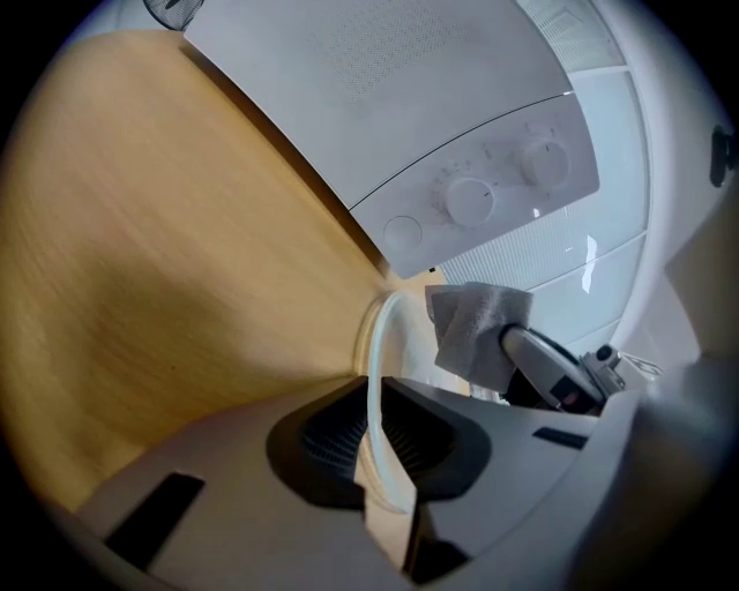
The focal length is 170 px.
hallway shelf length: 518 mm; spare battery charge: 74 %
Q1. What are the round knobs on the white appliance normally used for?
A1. Adjusting its settings

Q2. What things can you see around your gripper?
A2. A white appliance with dials, a clear container, a grey cloth, another gripper

Q3. Is the grey cloth @ (x=476, y=328) farther from the camera than point (x=505, y=275), or is it the other way around? Answer in a sentence.
A3. The farther one is point (x=505, y=275).

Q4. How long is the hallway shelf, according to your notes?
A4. The hallway shelf is 518 mm long.

Q5. Which is farther from the spot the photo was taken from, point (x=331, y=154) or point (x=254, y=177)? Answer in a sentence.
A5. It's point (x=331, y=154).

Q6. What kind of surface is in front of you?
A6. It is a smooth, light wood-coloured tabletop.

